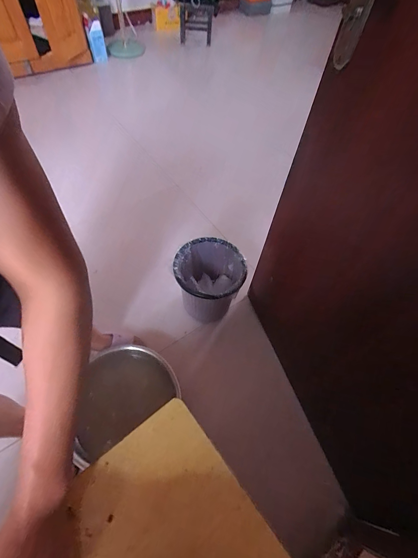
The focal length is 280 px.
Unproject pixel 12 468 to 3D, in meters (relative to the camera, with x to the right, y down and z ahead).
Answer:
(-0.629, 0.605, 0.893)

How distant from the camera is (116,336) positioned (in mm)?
1054

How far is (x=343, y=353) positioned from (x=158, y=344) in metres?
0.66

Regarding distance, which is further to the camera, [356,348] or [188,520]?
[356,348]

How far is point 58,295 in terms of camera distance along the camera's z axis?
0.26m

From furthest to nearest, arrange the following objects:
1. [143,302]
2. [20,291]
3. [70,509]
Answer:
[143,302]
[70,509]
[20,291]

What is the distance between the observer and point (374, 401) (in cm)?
86.9

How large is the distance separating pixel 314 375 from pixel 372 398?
0.612 feet

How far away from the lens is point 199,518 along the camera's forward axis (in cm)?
31.0

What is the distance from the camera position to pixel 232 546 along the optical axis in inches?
11.80

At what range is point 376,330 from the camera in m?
0.85

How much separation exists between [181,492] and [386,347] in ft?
2.53

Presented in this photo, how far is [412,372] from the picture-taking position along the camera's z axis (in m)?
0.80

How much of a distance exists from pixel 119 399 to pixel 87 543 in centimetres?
64.5

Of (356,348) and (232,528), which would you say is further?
(356,348)

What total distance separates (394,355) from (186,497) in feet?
2.53

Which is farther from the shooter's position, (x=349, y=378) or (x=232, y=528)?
(x=349, y=378)

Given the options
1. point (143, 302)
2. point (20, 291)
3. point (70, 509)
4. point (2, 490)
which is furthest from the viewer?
point (143, 302)

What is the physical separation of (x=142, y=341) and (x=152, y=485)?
0.77 m

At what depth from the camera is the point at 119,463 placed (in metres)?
0.33

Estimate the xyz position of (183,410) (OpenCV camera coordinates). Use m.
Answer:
(-0.034, 0.173, 0.365)

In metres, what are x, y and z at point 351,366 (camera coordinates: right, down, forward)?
(0.468, 0.287, 0.917)

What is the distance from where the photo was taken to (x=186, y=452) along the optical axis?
33.9 centimetres
